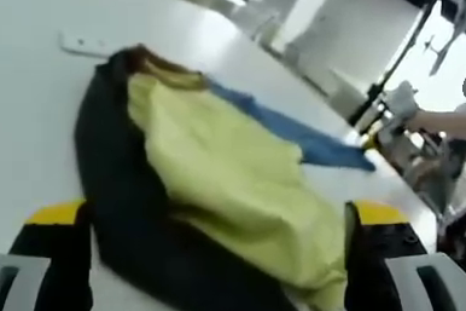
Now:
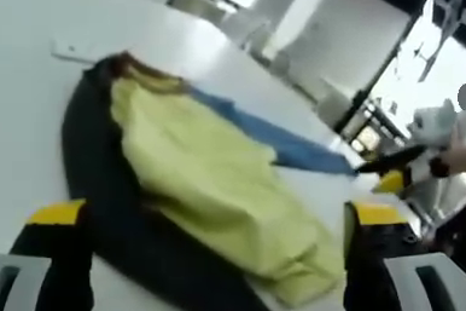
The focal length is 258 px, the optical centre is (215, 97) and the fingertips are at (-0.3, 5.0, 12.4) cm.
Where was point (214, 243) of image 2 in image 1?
[247, 253]
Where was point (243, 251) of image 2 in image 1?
[279, 259]
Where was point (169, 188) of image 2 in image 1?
[199, 195]
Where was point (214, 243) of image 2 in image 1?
[248, 253]
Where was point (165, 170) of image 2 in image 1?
[195, 175]
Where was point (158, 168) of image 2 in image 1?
[187, 174]
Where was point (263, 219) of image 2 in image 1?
[299, 224]
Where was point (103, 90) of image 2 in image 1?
[118, 86]
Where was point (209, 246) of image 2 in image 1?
[242, 256]
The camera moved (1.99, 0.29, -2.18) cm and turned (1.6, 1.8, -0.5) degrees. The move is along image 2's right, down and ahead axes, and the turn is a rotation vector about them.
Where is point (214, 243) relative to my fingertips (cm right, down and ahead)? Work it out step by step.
Same point in image 1: (247, 253)
Lens distortion: too large to triangulate
Depth ≈ 17.7 cm
Right of the camera ≈ -0.1 cm
Down from the camera ≈ 11.3 cm
Offset = (right, down, depth) − fingertips = (-0.1, 11.3, 17.7) − (-0.3, 5.0, 12.4) = (0.2, 6.3, 5.3) cm
Is that point where the fingertips would close? no
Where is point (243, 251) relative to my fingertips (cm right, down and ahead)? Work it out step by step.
Same point in image 1: (279, 259)
Lens distortion: too large to triangulate
Depth ≈ 17.8 cm
Right of the camera ≈ 2.2 cm
Down from the camera ≈ 12.2 cm
Offset = (right, down, depth) − fingertips = (2.2, 12.2, 17.8) − (-0.3, 5.0, 12.4) = (2.5, 7.2, 5.4) cm
Is that point where the fingertips would close? no
